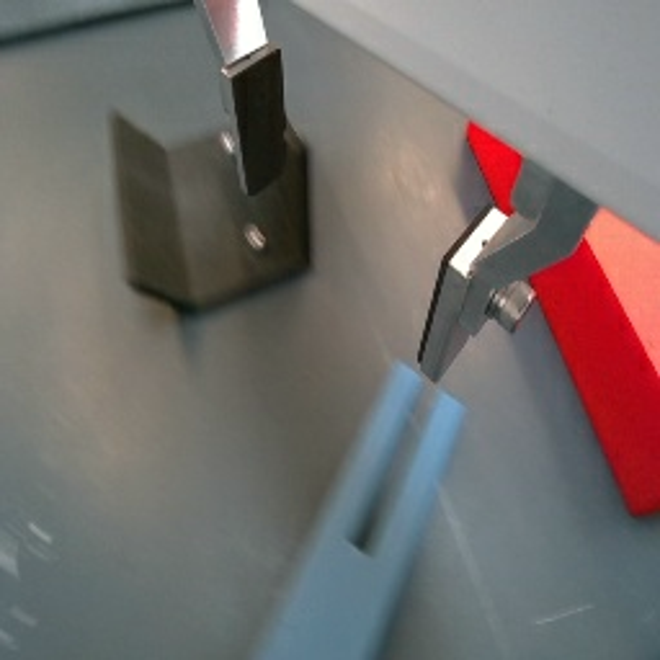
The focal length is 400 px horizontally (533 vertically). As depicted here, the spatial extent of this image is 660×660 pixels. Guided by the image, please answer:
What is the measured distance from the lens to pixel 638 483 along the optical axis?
193 millimetres

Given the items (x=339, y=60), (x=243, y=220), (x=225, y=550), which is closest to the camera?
(x=225, y=550)

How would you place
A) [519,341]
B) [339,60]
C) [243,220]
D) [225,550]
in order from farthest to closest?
1. [339,60]
2. [243,220]
3. [519,341]
4. [225,550]

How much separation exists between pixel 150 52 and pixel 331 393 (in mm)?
308

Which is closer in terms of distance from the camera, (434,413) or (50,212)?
(434,413)

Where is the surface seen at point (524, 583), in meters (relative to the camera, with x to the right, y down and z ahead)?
(0.095, 0.090, 0.188)

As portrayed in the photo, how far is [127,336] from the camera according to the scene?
0.799 ft

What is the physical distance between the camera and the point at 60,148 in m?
0.315

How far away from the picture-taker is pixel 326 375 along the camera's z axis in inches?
9.17

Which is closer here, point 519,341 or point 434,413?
point 434,413

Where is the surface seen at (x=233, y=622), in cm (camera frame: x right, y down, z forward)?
(-4.0, 10.0, 18.1)

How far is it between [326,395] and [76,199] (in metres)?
0.217

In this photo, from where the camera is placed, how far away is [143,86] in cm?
34.8

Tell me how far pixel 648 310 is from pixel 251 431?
0.664 feet

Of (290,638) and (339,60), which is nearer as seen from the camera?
(290,638)

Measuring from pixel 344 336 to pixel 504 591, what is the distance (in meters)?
0.128

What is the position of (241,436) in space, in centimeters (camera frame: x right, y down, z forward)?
(-4.4, 4.3, 21.7)

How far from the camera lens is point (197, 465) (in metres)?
0.211

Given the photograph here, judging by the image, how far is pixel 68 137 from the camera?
320 millimetres

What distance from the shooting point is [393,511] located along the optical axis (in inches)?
7.88

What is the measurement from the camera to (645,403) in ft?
0.605

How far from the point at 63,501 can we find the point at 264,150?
0.556ft

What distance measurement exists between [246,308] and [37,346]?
126 millimetres
